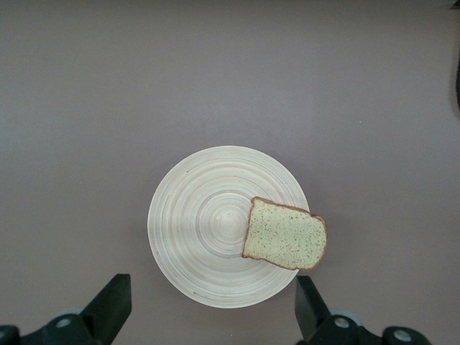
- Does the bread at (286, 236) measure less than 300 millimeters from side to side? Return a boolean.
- True
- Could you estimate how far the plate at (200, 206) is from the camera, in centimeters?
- 53.4 centimeters
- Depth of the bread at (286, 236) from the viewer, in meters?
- 0.494 meters
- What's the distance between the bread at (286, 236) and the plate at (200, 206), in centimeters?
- 17.0 centimeters
